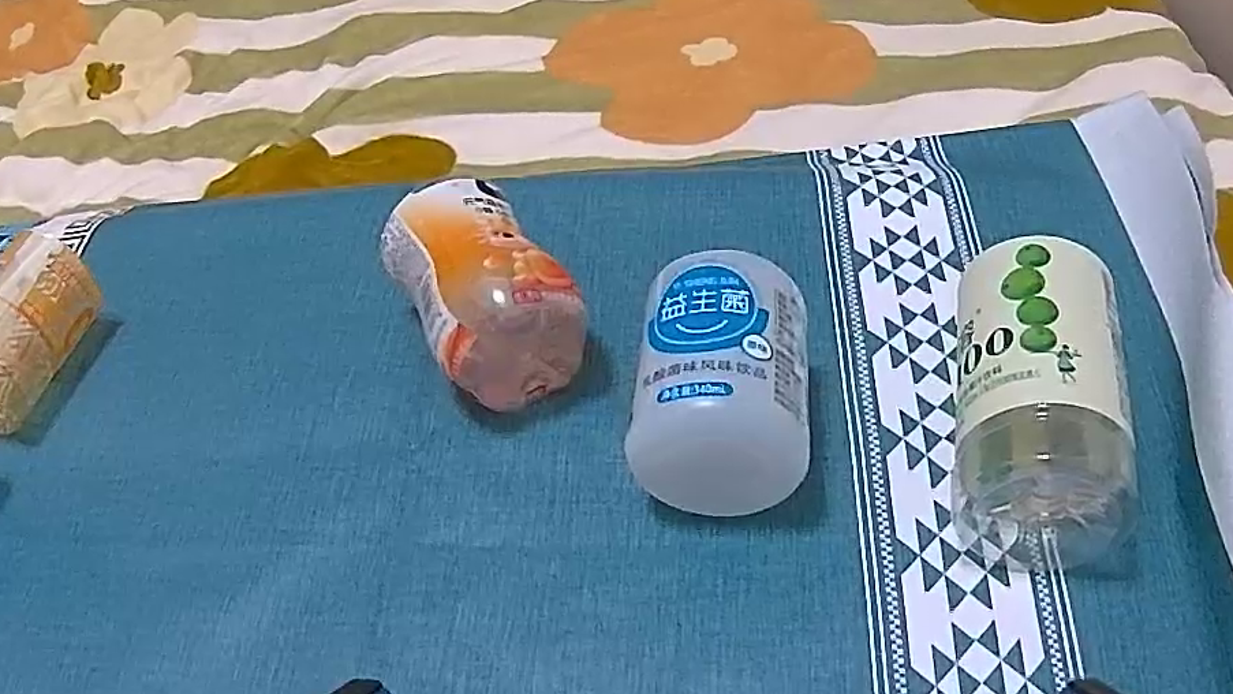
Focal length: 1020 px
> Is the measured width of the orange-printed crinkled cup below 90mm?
yep
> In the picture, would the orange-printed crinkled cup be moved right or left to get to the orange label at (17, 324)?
left
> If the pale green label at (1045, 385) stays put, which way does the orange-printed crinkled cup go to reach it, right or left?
right
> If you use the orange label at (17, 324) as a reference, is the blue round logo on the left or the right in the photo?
right
